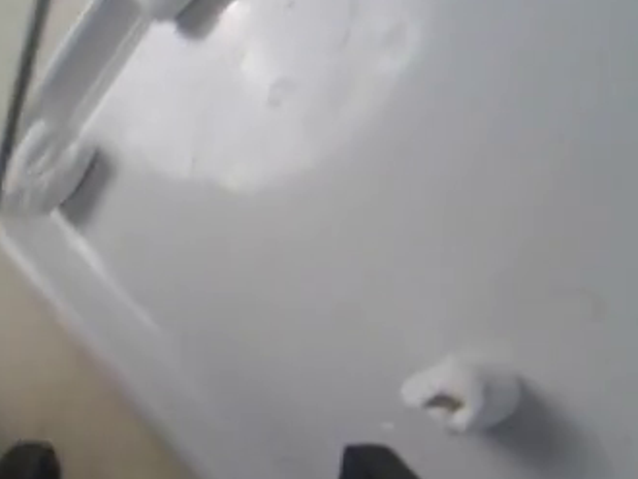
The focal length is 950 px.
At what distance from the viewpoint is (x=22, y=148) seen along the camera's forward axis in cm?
27.6

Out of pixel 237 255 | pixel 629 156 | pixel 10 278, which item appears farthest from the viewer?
pixel 10 278

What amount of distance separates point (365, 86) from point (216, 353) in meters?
0.081

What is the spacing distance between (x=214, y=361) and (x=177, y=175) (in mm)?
53

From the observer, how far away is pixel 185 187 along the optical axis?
0.266m

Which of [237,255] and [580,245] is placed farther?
[237,255]

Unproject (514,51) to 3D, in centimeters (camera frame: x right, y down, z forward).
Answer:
(4.5, -4.4, 23.2)

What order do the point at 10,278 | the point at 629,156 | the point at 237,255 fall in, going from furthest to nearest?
the point at 10,278 > the point at 237,255 > the point at 629,156

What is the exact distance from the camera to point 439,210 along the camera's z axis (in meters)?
0.237

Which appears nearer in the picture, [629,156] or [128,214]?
[629,156]

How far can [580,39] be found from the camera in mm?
227

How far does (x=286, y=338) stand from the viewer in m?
0.250

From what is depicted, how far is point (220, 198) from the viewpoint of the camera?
26.1 cm

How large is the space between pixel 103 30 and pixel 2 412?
121 mm

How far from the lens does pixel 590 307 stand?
0.727 ft

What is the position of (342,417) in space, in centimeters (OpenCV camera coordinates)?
(0.6, 4.5, 24.3)

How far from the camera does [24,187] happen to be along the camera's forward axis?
0.275 meters

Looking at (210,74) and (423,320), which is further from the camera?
(210,74)

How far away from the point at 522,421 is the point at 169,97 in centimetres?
12.8

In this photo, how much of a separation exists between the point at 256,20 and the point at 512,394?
0.118 metres

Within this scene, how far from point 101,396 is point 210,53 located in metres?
0.103

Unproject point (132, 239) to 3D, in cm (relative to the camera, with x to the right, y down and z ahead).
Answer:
(-5.4, 0.0, 27.2)

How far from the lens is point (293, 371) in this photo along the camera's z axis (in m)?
0.249
